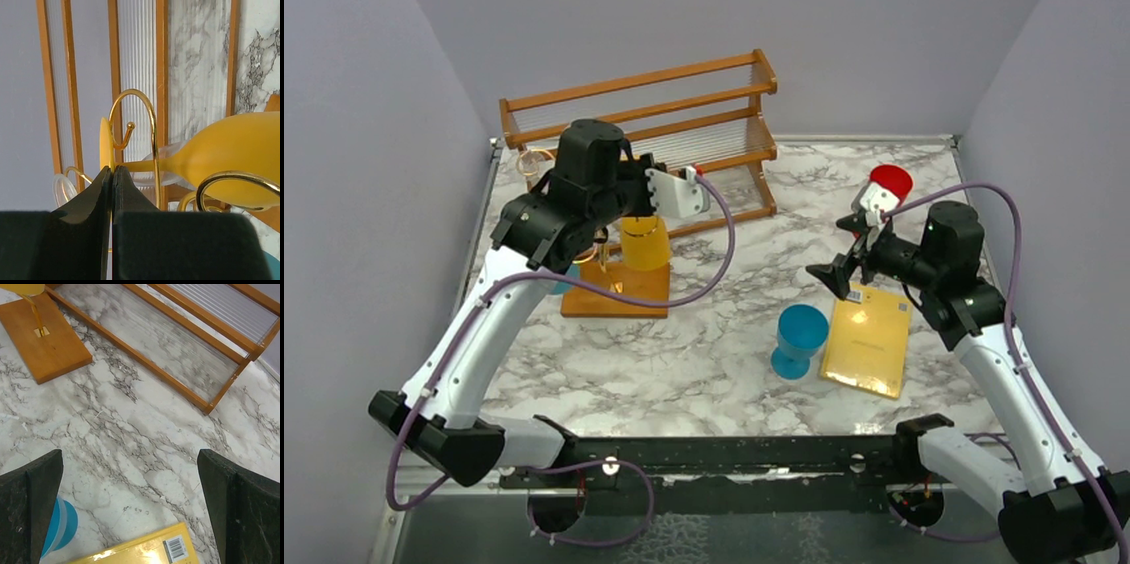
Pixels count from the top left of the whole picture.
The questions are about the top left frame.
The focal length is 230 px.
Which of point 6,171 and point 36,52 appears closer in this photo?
point 36,52

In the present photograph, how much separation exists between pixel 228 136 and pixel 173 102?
1.310ft

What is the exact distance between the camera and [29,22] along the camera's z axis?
0.455 metres

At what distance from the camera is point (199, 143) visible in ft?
0.553

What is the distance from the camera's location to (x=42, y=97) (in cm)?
53.6

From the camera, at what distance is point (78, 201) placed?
0.085 meters

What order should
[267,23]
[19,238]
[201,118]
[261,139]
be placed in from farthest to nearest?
[201,118] → [267,23] → [261,139] → [19,238]

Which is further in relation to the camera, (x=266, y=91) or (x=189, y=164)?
(x=266, y=91)

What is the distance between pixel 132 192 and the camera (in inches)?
3.82

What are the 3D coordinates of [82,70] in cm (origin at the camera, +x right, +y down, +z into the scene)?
(-12.3, -14.9, 48.2)

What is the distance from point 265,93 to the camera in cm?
39.8

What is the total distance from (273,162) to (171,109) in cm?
41.4

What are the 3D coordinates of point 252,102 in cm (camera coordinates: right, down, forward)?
(19.9, -6.7, 41.7)

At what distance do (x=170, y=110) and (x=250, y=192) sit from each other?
1.375 ft

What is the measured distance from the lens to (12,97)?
0.491 meters

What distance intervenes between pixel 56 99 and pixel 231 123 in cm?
28.9

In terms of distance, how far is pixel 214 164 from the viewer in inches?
6.26
